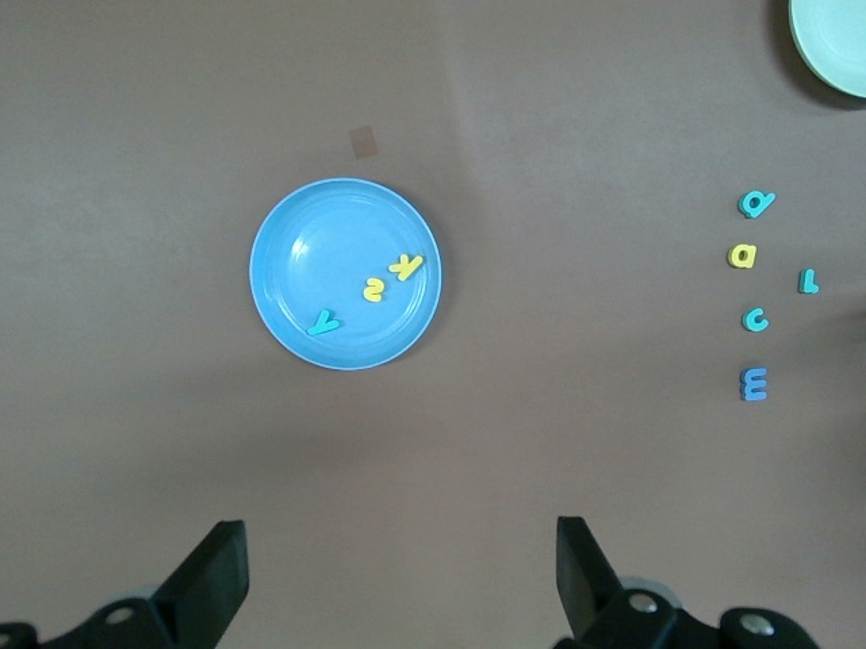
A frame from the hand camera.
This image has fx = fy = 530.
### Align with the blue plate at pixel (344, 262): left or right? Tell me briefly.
Should be left.

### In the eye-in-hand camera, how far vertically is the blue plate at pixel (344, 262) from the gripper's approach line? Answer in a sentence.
Go 99 mm up.

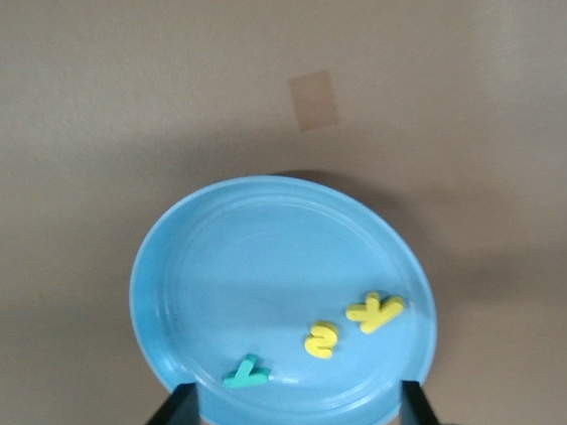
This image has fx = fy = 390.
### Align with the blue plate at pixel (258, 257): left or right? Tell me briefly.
Should be left.

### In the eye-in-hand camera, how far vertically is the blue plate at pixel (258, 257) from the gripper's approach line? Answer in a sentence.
Go 47 mm up.

